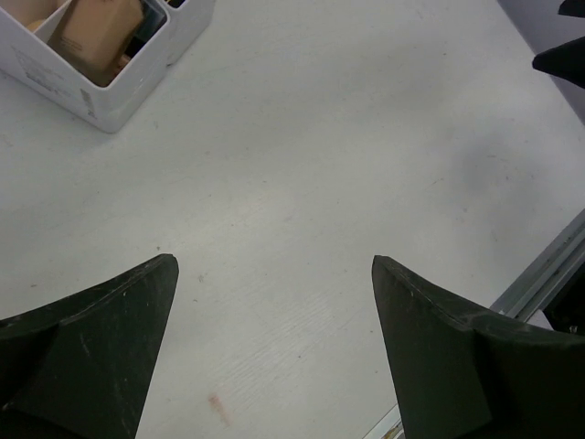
Input: How far are the tips of the gripper jaws from the white box located at 27,58 in inches?
Output: 9.9
